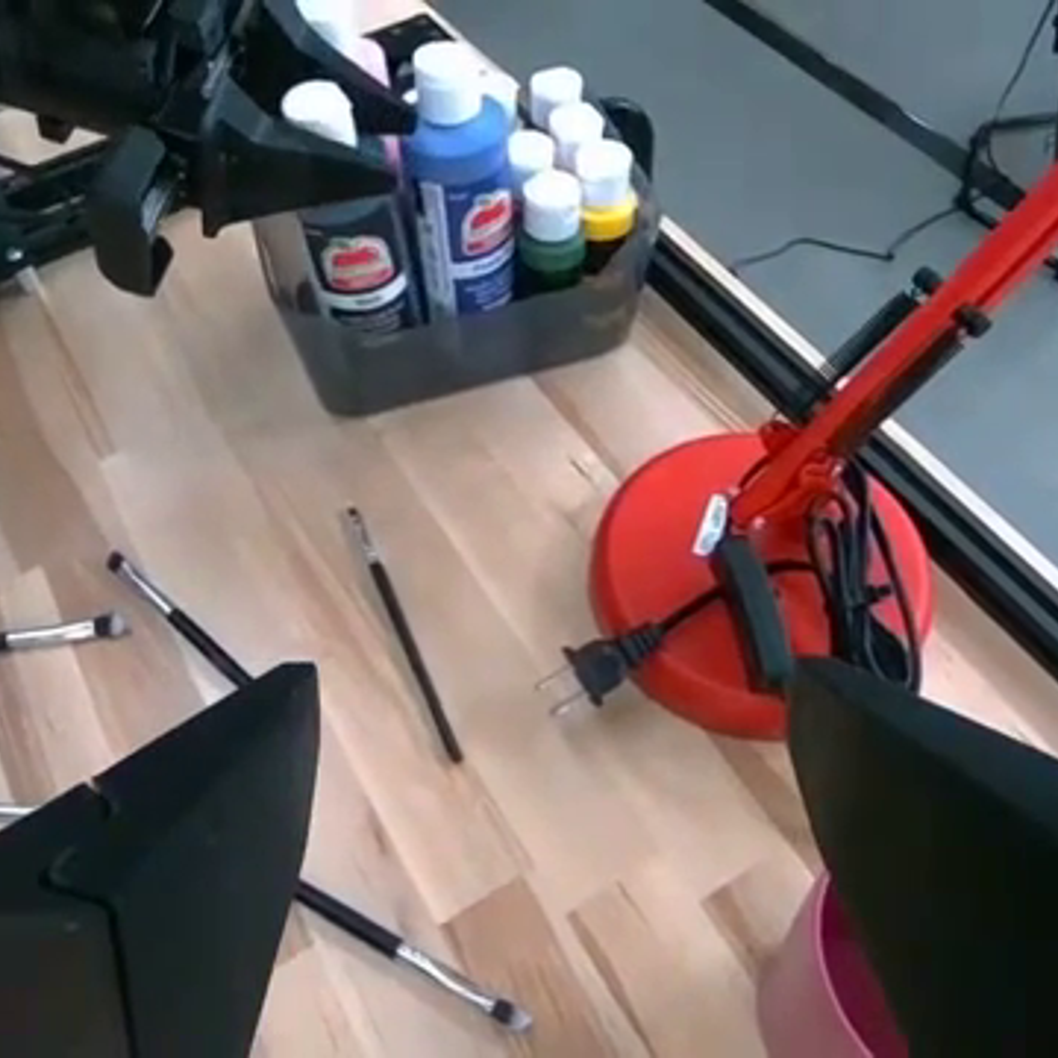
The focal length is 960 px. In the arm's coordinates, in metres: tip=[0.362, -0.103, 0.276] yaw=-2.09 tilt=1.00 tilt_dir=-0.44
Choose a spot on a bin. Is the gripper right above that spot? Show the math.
Bin: at (462, 345)
Where the gripper would land: (601, 1055)
Error right in the image ~ -0.047 m
Error up in the image ~ 0.314 m
Image right, in the arm's axes = (cos(yaw), sin(yaw)) = (cos(-2.09), sin(-2.09)) = (-0.496, -0.868)
Image up, in the arm's axes = (-sin(yaw), cos(yaw)) = (0.868, -0.496)
Move = error right * image right + error up * image up = -0.047 * (-0.496, -0.868) + 0.314 * (0.868, -0.496) = (0.296, -0.115) m
Goal = tip + move = (0.362, -0.103) + (0.296, -0.115) = (0.658, -0.218) m
Distance to move = sqrt(0.296**2 + (-0.115)**2) = 0.318 m
Lined up (within 0.02 m)? 0.318 >= 0.02, so no
